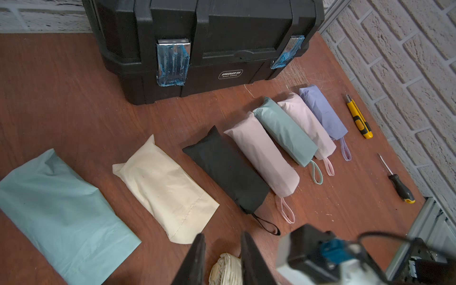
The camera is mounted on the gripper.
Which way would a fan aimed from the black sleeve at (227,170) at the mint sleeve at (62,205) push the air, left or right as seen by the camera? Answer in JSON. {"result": "left"}
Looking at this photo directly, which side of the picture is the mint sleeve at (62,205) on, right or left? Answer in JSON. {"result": "left"}
